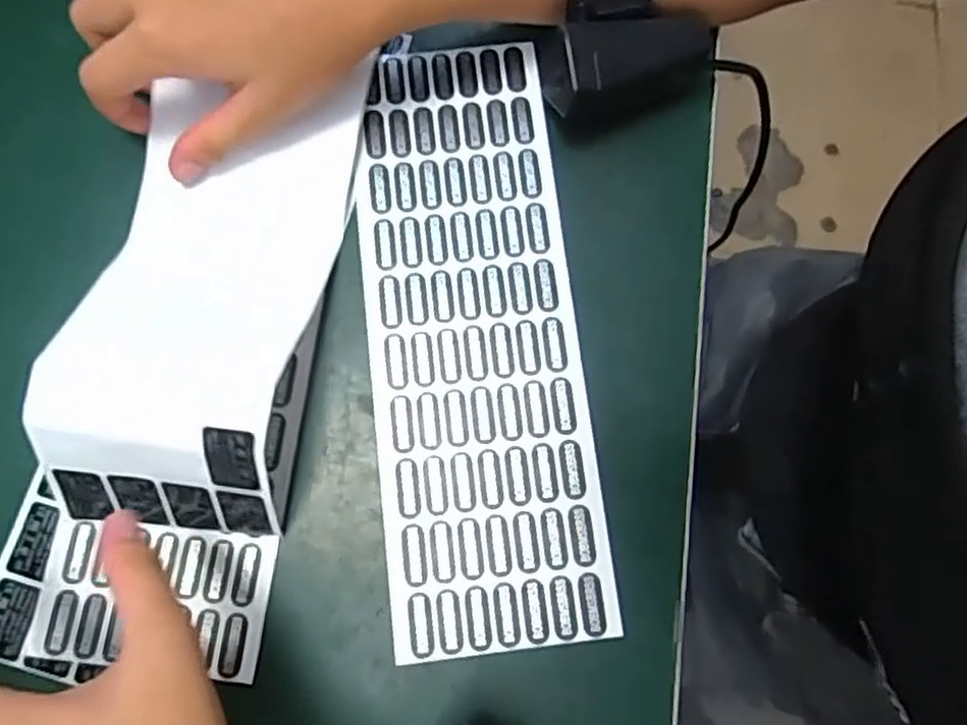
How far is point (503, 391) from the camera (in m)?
0.30
